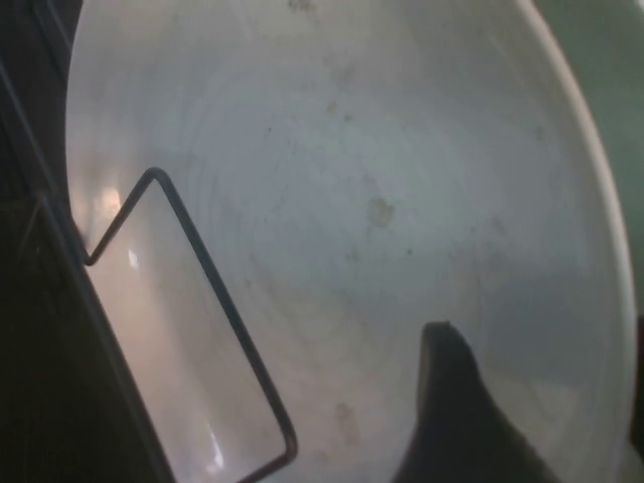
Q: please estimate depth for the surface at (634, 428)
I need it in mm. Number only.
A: 117
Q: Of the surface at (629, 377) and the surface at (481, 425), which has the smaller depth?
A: surface at (481, 425)
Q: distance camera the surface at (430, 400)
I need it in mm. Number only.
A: 85
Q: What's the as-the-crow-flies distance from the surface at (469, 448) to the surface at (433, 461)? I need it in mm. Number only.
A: 6
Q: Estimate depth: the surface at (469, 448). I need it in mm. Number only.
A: 71
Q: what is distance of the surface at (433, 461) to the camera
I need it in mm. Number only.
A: 68
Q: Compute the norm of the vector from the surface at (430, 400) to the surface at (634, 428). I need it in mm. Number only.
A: 57
